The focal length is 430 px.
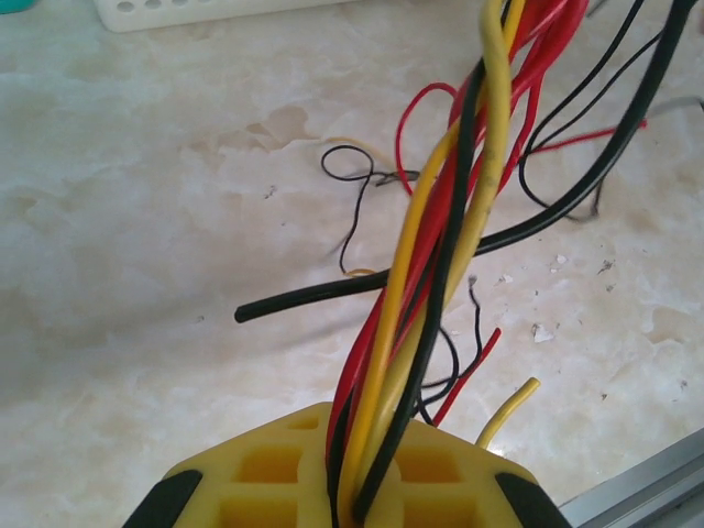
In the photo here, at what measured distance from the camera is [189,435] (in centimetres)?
22.2

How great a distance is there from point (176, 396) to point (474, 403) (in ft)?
0.566

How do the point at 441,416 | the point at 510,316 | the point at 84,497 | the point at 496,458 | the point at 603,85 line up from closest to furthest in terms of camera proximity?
the point at 496,458
the point at 84,497
the point at 441,416
the point at 510,316
the point at 603,85

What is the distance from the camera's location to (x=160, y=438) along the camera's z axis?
21.8 centimetres

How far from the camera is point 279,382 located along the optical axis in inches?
9.39

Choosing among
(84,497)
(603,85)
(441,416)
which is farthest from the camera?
(603,85)

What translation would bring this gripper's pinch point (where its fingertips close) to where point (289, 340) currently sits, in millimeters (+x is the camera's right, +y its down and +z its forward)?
(-32, 7, 151)

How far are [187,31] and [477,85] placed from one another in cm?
26.8

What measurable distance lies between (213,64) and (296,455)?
10.38 inches

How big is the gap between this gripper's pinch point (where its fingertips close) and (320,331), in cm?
15.7

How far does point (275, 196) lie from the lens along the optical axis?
261 mm

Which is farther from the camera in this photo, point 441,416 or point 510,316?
point 510,316

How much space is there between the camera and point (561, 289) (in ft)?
0.978

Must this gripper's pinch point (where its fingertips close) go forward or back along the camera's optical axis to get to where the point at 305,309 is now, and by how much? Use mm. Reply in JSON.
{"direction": "forward", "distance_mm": 157}

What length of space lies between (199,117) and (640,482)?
0.365 metres

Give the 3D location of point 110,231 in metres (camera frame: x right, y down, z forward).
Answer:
(-0.127, -0.020, 0.233)

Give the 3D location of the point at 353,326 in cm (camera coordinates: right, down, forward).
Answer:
(0.5, 3.4, 25.6)

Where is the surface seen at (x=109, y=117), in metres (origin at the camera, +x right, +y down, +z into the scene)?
(-0.135, -0.086, 0.246)

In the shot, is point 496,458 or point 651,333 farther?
point 651,333

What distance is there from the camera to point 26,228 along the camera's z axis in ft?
0.732

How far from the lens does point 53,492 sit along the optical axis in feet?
0.662

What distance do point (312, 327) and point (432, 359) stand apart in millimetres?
76

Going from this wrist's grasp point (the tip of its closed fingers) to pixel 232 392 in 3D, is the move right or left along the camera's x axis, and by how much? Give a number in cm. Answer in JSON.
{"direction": "left", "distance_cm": 6.1}

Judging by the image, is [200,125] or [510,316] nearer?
[200,125]

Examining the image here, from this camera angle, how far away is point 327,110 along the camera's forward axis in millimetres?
282

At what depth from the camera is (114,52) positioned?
255 mm

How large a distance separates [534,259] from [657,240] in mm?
116
